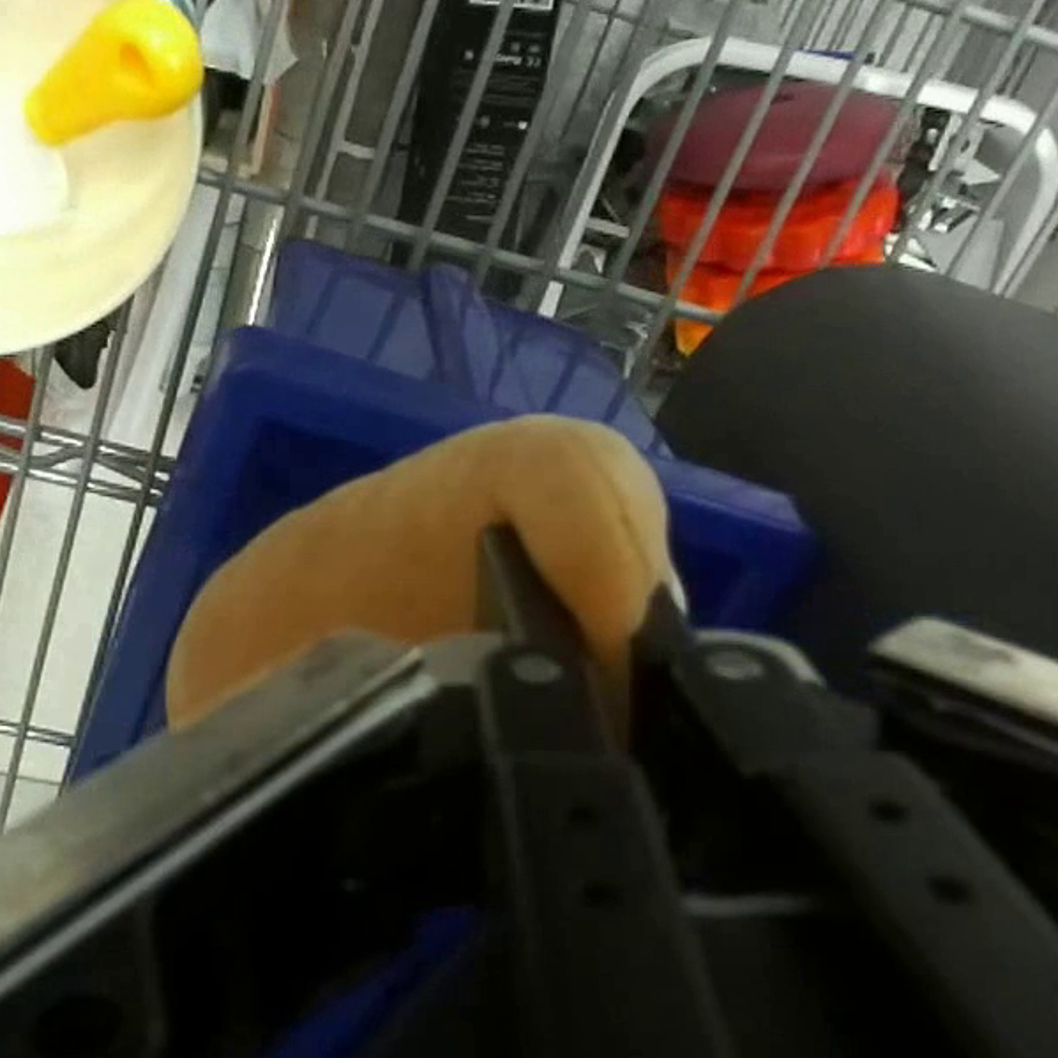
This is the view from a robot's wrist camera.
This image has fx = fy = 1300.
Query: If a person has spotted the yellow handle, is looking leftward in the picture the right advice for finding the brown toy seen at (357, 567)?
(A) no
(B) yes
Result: A
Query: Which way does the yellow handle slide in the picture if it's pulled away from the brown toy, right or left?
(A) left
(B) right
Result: A
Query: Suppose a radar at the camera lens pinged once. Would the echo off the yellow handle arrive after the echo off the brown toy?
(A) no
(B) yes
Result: B
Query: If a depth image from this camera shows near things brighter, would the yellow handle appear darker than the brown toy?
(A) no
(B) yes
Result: B
